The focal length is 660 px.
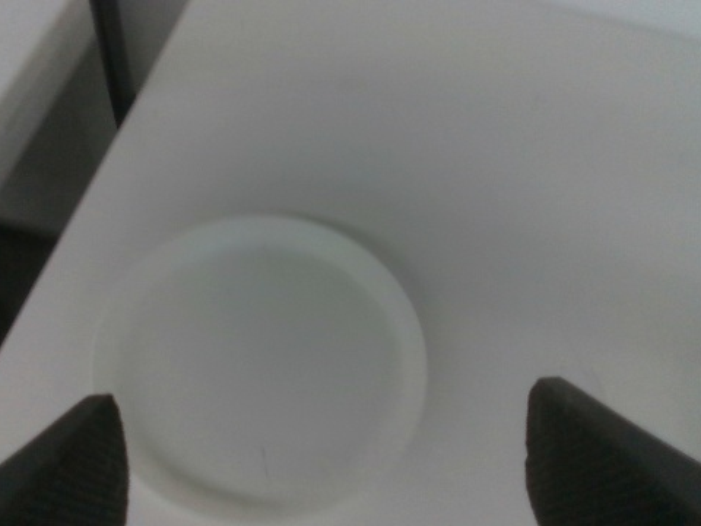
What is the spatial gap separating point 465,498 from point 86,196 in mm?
300

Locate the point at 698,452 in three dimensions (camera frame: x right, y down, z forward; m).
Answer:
(0.200, 0.109, 0.392)

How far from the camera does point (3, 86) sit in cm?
46.1

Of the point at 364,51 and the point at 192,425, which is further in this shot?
the point at 364,51

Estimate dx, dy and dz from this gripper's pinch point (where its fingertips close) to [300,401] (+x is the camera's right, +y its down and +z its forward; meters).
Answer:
(-0.027, 0.050, 0.257)

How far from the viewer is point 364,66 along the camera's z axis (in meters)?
0.52

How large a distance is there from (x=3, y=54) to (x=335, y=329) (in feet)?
1.05

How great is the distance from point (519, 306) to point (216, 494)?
0.713 feet

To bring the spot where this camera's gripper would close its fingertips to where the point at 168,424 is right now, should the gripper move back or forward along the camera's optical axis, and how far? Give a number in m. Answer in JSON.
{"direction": "forward", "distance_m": 0.240}

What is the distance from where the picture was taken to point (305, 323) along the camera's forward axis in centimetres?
40.0

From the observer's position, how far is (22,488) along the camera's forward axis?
0.08 m

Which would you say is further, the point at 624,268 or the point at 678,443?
the point at 624,268

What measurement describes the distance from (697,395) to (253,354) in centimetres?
26.8

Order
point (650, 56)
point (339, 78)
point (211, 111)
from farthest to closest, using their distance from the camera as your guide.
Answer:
point (650, 56)
point (339, 78)
point (211, 111)

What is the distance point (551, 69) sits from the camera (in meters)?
0.54

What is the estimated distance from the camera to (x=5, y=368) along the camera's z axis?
1.198ft

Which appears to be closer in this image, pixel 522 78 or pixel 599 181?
pixel 599 181

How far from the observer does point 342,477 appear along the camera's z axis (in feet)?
1.17

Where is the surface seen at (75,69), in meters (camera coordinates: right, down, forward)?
(-0.223, -0.157, 0.529)

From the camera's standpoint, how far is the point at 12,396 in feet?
1.17

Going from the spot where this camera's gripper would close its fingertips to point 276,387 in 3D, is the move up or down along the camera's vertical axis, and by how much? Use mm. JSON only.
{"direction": "down", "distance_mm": 43}

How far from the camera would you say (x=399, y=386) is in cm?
38.7

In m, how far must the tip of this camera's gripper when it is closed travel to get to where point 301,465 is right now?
0.25

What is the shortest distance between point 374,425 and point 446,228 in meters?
0.15

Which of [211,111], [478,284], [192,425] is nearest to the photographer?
[192,425]

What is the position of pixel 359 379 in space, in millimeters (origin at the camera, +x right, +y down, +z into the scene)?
(6, 68, 387)

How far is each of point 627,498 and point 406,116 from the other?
434mm
